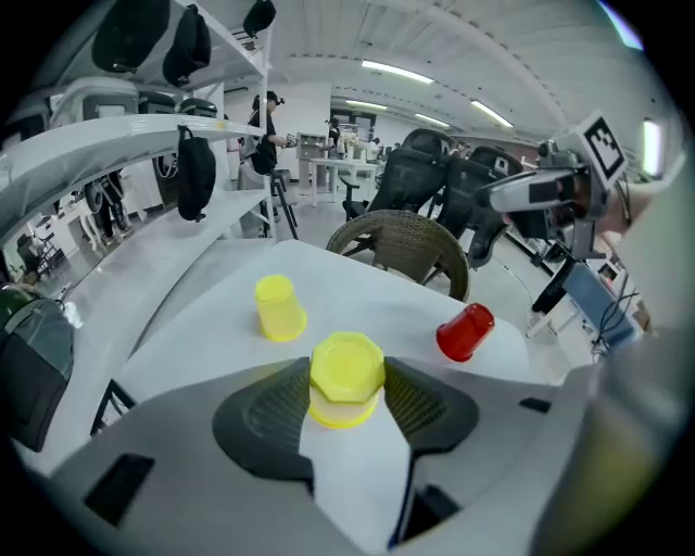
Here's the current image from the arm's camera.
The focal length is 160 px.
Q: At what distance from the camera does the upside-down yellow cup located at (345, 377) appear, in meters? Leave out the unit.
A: 0.098
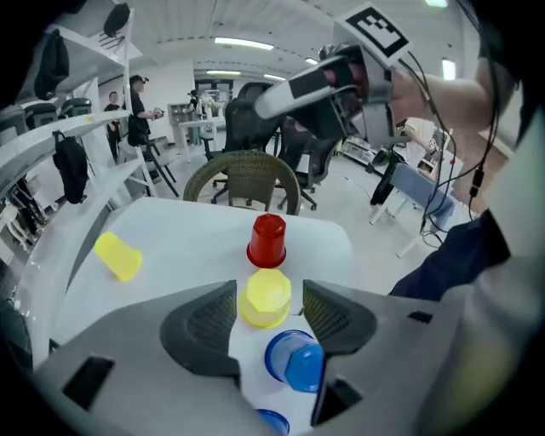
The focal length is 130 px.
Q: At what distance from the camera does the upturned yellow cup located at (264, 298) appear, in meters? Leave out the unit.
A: 0.115
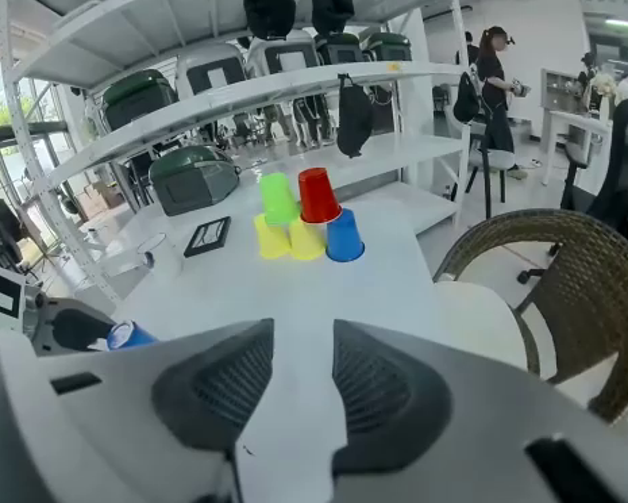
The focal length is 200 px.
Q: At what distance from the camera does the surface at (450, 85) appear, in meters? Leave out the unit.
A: 2.993
